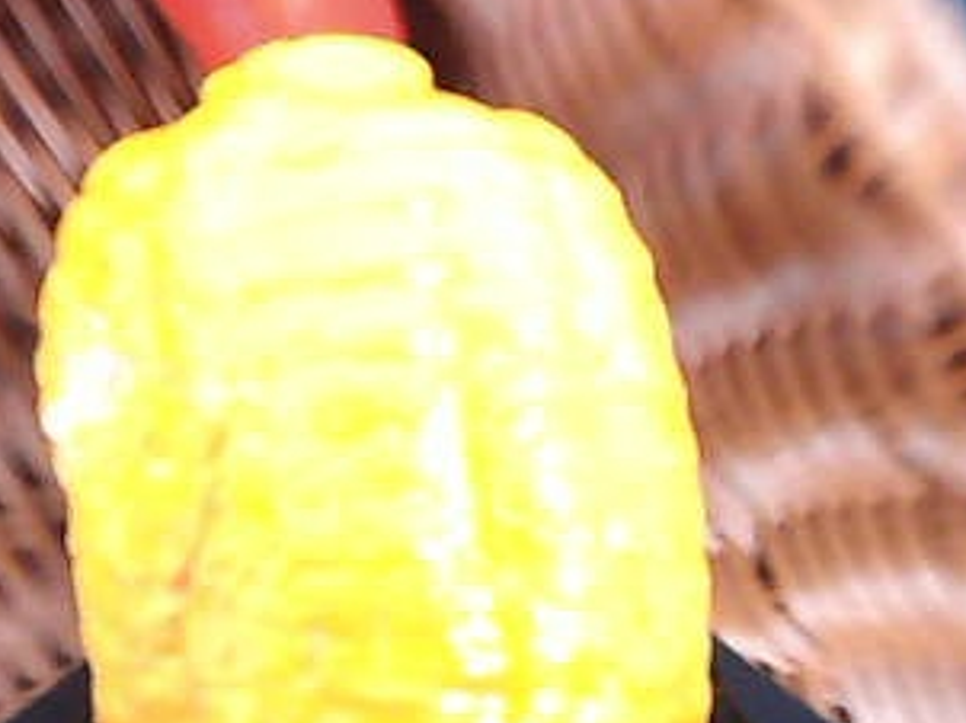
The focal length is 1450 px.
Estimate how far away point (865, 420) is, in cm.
15.3
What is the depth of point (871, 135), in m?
0.135
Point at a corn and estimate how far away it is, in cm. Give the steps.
Pixel: (366, 411)
Opposite edges: (81, 592), (701, 556)
Size in pixels = √((701 − 81)² + (592 − 556)²) = 621 px
True size ≈ 4.3 cm
Depth = focal length × true size / size in pixels = 1450 × 4.3 / 621 = 10.0 cm
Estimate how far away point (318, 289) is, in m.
0.094
